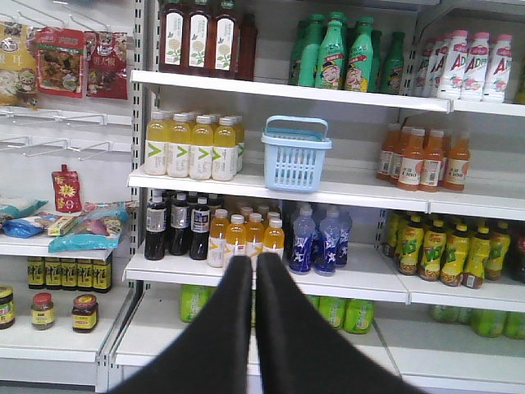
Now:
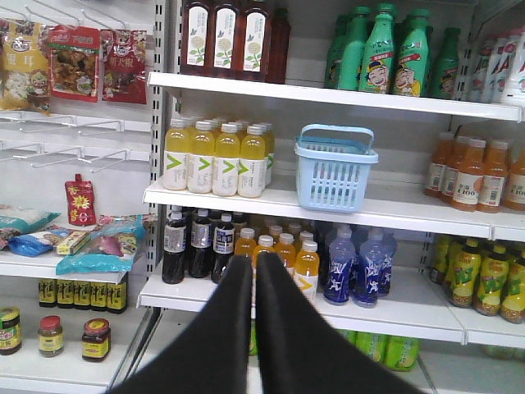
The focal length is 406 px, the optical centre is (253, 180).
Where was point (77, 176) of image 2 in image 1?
[63, 166]
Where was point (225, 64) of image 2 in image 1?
[198, 63]
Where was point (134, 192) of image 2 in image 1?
[116, 180]
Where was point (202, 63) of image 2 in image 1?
[178, 62]
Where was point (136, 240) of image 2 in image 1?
[120, 222]
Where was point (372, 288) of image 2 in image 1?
[330, 259]
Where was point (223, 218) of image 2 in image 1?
[199, 201]
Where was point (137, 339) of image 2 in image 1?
[122, 314]
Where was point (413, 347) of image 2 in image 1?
[369, 312]
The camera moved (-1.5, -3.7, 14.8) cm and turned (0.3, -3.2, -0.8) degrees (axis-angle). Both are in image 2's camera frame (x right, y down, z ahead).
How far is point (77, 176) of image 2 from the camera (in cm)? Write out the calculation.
Match in image 1: (63, 166)
Lens distortion: small
With the camera's turn undone = (63, 166) rotated by (-0.3, 3.2, 0.8) degrees = (90, 166)
Disparity in x = 90 - 77 = 13 px
Pixels from centre = 90 - 253 = -163 px
Depth = (focal length · move right - pixels from centre · move ahead) / disparity = (406 · (-1.5) - (-163) · 14.8) / 13 = (-609 - (-2412.4)) / 13 = 1803.4 / 13 = 138.7 cm
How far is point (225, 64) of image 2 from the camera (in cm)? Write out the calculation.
Match in image 1: (198, 63)
Lens distortion: small
With the camera's turn undone = (198, 63) rotated by (-0.3, 3.2, 0.8) degrees = (223, 65)
Disparity in x = 223 - 225 = -2 px, too small to triangulate
Depth by eye ≈ 97.6 cm
